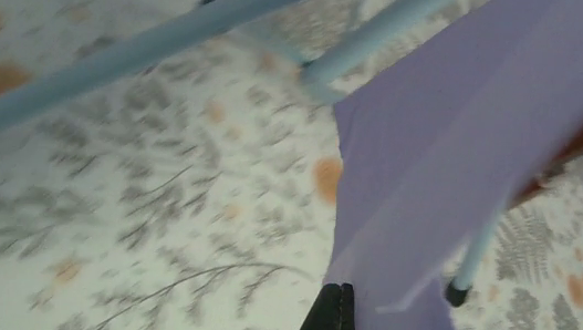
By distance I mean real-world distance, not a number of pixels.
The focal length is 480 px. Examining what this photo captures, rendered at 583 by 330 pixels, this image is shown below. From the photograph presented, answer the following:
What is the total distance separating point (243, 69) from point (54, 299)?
0.191m

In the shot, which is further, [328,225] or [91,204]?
[328,225]

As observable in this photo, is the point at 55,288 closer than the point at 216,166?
Yes

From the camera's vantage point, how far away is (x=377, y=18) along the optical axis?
0.278 meters

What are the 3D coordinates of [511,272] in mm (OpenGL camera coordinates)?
(229, -112, -481)

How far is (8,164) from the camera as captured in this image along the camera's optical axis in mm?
248

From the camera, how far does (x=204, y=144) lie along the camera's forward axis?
0.316 metres

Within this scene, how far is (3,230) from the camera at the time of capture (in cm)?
23.9

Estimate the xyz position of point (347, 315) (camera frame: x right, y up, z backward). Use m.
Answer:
(0.009, -0.024, -0.079)

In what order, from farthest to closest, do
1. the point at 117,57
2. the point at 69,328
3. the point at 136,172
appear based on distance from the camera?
the point at 136,172
the point at 69,328
the point at 117,57

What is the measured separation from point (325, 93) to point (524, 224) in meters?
0.303

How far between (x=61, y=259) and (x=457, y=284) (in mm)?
295

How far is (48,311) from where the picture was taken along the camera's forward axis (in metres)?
0.239

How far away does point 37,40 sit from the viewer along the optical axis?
0.275m

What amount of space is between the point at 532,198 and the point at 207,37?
0.503 metres

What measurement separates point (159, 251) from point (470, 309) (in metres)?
0.286

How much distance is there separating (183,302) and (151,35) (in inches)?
5.97

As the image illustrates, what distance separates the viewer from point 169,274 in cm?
27.7

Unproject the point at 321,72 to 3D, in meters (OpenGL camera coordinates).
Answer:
(0.021, 0.062, -0.318)

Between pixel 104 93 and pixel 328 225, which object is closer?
pixel 104 93

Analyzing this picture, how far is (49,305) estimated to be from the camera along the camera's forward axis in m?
0.240

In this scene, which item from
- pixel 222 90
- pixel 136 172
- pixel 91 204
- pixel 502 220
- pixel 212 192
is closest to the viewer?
pixel 91 204

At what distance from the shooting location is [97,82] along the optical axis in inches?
7.79
